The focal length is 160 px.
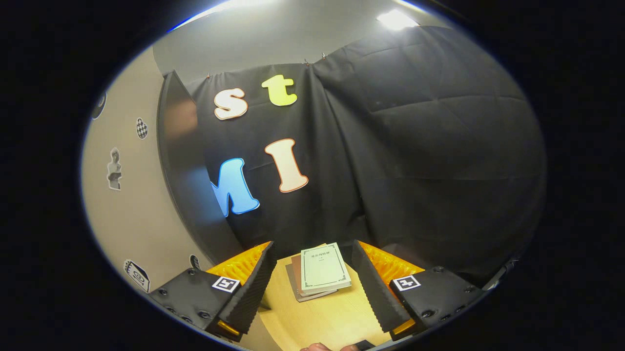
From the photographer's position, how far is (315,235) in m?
0.903

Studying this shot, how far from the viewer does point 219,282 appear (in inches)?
2.40

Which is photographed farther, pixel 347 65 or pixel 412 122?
pixel 347 65

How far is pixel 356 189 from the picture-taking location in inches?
33.85

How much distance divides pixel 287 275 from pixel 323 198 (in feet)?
1.736

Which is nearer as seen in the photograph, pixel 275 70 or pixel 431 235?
pixel 431 235

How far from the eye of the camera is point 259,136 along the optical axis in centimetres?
78.5

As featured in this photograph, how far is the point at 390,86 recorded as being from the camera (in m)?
0.540

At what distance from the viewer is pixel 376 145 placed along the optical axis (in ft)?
2.305

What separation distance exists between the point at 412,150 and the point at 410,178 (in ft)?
0.451

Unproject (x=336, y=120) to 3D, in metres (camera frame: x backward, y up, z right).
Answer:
(-0.855, 0.398, 0.141)

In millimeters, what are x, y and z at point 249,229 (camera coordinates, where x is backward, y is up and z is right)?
(-737, -302, -335)

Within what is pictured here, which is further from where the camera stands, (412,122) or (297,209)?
(297,209)

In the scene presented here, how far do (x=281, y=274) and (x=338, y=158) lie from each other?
2.524ft

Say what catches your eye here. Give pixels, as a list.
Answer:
- wooden table [322,321]
- open door [127,204]

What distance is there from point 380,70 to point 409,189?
26.79 inches

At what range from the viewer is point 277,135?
828 mm

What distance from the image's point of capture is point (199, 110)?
600mm
